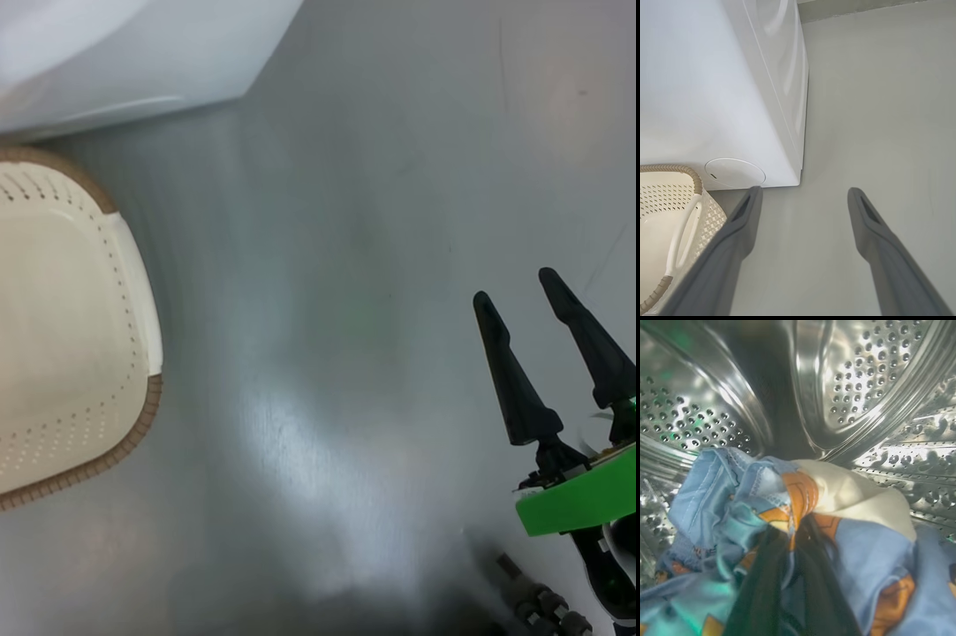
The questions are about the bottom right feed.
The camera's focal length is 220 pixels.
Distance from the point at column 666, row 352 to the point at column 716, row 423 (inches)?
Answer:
3.4
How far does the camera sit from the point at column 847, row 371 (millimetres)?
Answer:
253
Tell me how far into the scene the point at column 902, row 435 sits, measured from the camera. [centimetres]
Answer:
26.7
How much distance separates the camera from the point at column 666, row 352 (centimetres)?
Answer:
20.1
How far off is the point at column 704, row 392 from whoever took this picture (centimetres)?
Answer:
23.7
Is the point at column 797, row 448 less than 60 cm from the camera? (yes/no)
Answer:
yes
